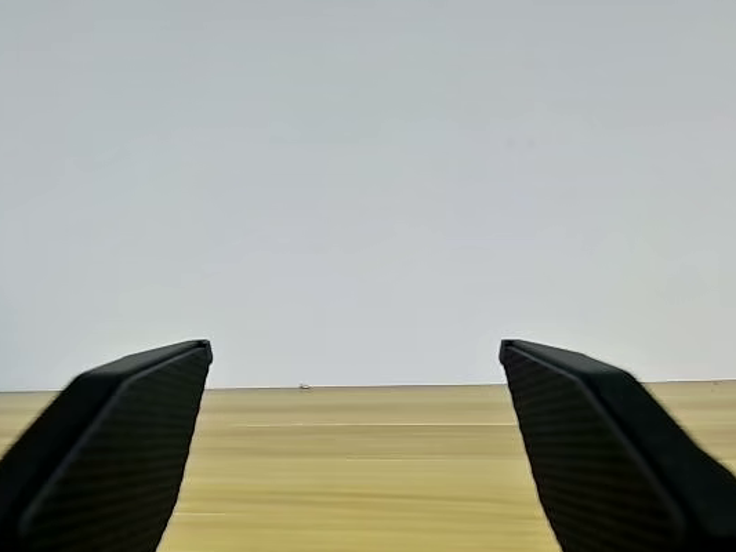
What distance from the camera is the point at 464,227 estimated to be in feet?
2.07

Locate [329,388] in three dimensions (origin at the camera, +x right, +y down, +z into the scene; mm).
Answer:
(-65, 190, 690)

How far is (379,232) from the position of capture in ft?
2.12

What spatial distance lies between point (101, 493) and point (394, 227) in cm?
60.0

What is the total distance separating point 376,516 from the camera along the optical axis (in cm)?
30.1

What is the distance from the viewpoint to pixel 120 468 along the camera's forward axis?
0.06 meters

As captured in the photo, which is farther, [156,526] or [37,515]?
[156,526]

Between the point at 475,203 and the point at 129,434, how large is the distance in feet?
2.00

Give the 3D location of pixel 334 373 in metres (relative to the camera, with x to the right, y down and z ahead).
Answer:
(-0.054, 0.160, 0.672)

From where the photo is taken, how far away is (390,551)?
10.25 inches

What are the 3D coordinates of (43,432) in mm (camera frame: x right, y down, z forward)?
(-46, 22, 56)

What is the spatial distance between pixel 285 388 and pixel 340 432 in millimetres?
237

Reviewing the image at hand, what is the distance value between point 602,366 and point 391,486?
31.9 cm

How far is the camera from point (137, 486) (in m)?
0.07

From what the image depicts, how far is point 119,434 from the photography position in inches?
2.47

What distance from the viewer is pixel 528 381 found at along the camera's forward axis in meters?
0.09

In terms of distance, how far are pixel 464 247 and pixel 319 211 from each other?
227 millimetres

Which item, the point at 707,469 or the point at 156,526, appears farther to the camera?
the point at 156,526

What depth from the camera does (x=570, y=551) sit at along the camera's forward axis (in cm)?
7.1
